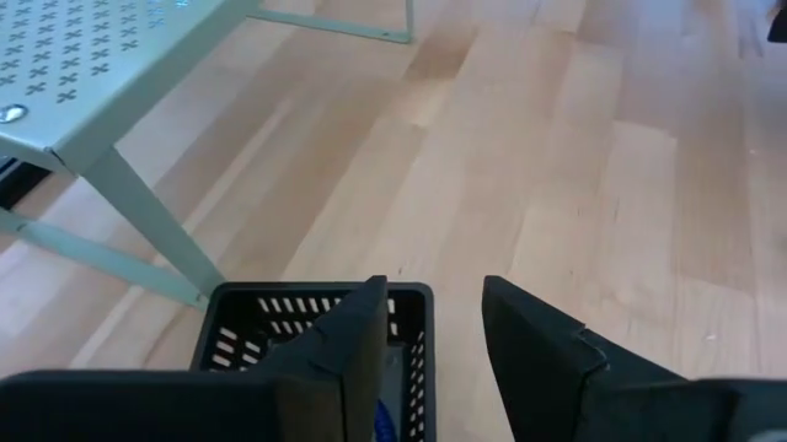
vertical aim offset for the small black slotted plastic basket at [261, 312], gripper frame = 2.5 inches down
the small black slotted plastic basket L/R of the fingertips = left
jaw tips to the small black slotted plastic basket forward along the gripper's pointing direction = 3.5 inches
